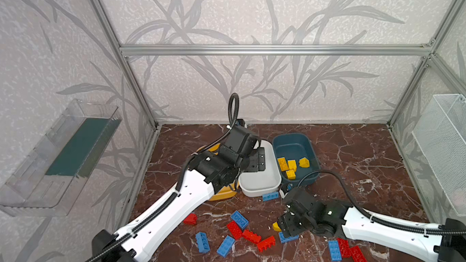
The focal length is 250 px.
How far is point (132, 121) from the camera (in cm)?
110.0
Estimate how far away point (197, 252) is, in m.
0.835
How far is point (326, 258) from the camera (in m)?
0.833
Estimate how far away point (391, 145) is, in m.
1.149
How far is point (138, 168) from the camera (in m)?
1.123
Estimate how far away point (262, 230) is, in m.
0.896
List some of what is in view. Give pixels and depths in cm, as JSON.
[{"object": "blue brick right group", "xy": [334, 249], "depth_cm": 83.9}, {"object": "red brick", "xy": [266, 244], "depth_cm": 83.9}, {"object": "red brick", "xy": [359, 259], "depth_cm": 81.3}]
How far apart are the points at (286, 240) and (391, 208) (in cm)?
42.9
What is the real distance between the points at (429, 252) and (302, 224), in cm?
30.4
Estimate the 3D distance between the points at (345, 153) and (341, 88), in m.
0.296
